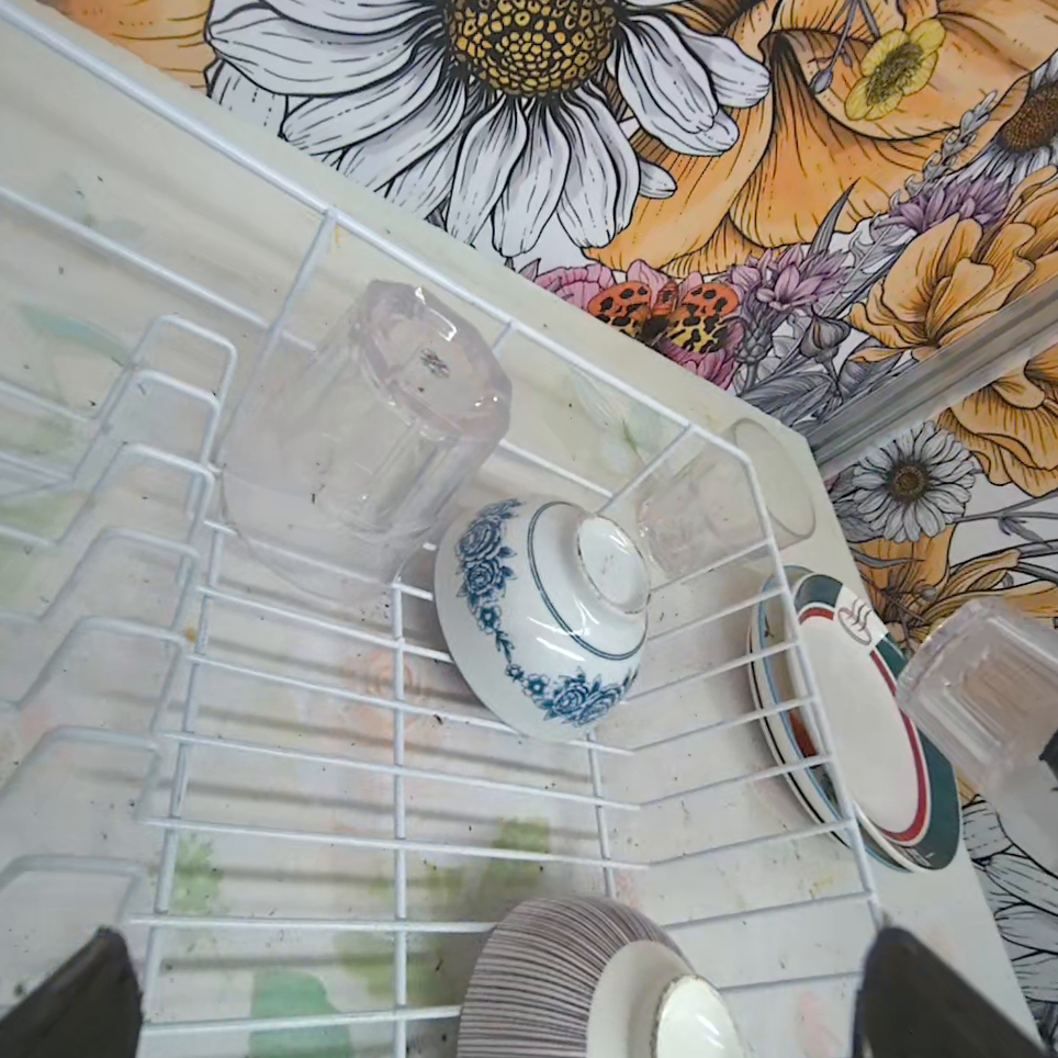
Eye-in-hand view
Planning a pinch grasp: is the blue-and-white floral bowl narrower than the 50 millimeters finger gap?
(1) No
(2) Yes
1
What distance separates the teal-and-red-rimmed plate from the camera?
(1) 538 millimeters
(2) 338 millimeters
(3) 212 millimeters
(4) 133 millimeters
1
